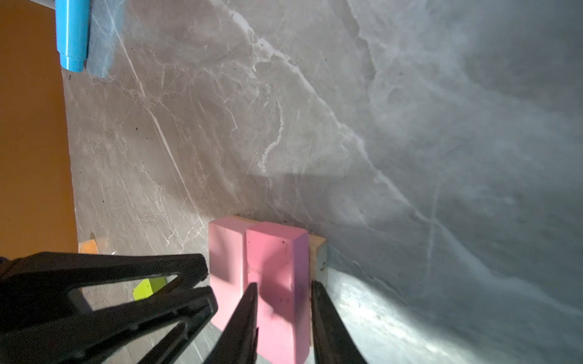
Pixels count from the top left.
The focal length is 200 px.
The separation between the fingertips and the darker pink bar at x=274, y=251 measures 2 centimetres.
